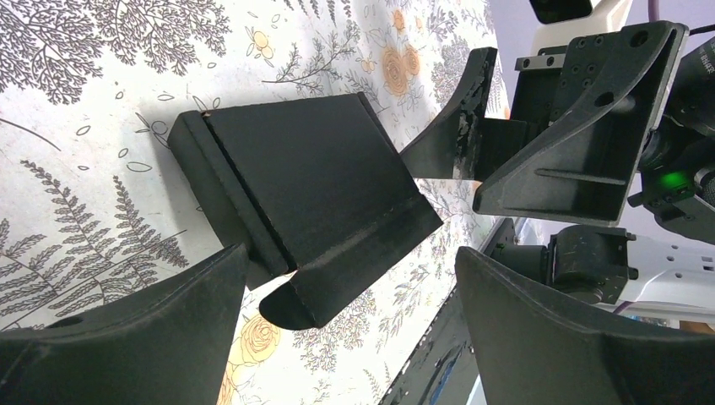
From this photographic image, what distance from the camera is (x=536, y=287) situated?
0.323 feet

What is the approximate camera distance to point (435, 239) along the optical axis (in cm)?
37.3

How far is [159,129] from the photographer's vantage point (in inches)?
6.49

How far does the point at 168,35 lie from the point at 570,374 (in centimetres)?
20.0

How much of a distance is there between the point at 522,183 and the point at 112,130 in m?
0.19

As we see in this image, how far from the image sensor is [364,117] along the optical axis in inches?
8.94

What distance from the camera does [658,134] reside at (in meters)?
0.25

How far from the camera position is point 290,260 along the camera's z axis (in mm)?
152

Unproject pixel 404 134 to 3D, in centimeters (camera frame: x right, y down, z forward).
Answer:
(4.4, -6.3, 34.1)

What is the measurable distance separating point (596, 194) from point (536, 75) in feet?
0.35

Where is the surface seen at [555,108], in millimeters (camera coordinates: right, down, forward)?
(124, -59, 226)

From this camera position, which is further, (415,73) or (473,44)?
(473,44)

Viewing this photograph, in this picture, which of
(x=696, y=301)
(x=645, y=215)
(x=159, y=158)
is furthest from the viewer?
(x=645, y=215)

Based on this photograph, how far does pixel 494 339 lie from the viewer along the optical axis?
0.356 feet

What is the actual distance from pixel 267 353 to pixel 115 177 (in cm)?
11.8

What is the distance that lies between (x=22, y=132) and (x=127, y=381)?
4.34 inches

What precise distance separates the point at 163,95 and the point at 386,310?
219 millimetres

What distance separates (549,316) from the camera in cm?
7.8

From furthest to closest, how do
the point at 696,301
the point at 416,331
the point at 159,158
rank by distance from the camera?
the point at 696,301
the point at 416,331
the point at 159,158

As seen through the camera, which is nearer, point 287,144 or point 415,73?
point 287,144

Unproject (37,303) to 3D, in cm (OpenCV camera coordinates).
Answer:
(-11.3, 3.5, 12.7)

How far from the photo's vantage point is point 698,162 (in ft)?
0.85
